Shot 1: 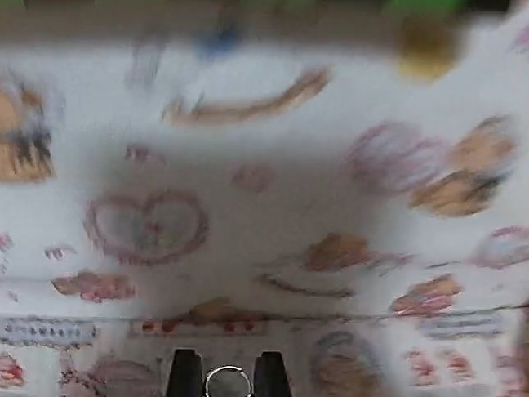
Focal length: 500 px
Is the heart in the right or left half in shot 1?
left
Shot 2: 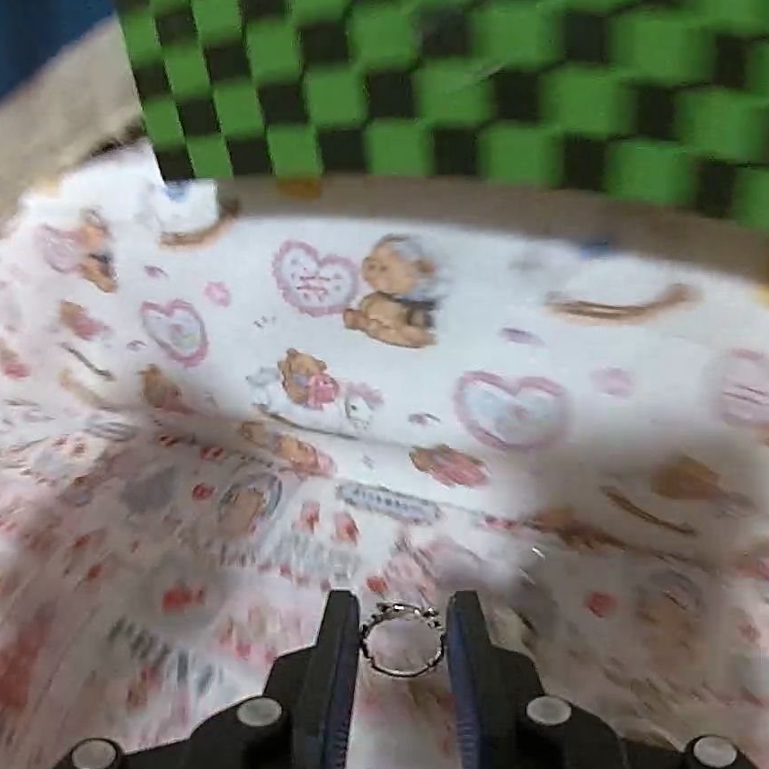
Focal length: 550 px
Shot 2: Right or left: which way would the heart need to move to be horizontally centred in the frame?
left
